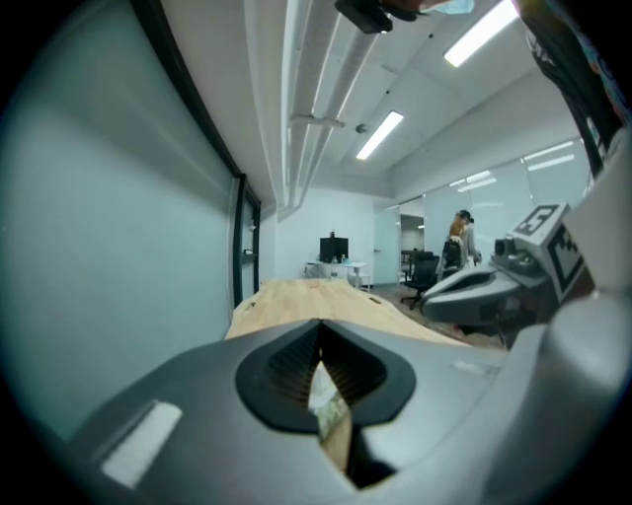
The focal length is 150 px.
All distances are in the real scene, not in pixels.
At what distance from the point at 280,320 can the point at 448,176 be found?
382.2 cm

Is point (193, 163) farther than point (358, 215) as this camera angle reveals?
No

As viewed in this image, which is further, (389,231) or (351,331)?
(389,231)

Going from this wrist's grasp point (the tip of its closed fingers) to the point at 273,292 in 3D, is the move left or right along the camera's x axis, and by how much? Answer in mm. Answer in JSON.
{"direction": "left", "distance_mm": 316}

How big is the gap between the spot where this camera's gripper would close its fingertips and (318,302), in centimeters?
74.1

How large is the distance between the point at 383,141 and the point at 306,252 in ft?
10.615

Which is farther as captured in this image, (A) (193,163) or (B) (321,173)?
(B) (321,173)

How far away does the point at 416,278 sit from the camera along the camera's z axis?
282.2cm

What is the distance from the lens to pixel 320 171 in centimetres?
374.9

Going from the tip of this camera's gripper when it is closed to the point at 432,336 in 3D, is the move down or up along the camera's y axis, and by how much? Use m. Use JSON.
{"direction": "down", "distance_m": 0.254}

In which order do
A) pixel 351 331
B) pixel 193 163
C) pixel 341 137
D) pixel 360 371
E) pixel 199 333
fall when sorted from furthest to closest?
pixel 341 137 > pixel 199 333 > pixel 193 163 > pixel 351 331 > pixel 360 371

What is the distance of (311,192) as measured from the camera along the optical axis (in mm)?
3681

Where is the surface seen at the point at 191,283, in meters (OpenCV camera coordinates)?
(-0.764, 0.216, 0.718)

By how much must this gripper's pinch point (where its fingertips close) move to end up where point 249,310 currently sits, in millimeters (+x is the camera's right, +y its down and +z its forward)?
(-338, 245, 529)

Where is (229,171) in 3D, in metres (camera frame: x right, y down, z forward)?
(-0.843, -0.725, 1.193)

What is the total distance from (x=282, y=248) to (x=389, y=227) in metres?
3.045

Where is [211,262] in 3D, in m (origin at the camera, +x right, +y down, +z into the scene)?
(-0.821, 0.117, 0.997)

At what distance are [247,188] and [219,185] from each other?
1.777 feet

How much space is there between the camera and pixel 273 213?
2.399m

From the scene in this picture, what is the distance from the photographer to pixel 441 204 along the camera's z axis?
264.7 cm

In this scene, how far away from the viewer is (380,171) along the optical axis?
13.531 ft

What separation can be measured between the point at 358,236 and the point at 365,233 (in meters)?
0.230

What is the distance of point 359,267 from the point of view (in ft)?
8.774

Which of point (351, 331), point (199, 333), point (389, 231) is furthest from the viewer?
point (389, 231)

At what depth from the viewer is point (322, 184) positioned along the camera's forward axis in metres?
3.744

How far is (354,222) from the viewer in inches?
152.39

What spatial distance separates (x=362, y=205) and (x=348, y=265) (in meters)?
2.097
